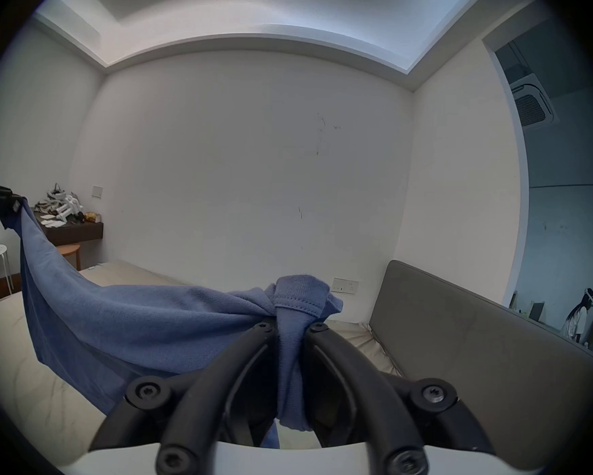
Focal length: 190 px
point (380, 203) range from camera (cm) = 118
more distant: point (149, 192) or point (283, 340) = point (149, 192)
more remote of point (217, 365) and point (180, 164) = point (180, 164)
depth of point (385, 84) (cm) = 109
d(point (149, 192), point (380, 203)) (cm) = 161
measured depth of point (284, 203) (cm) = 115
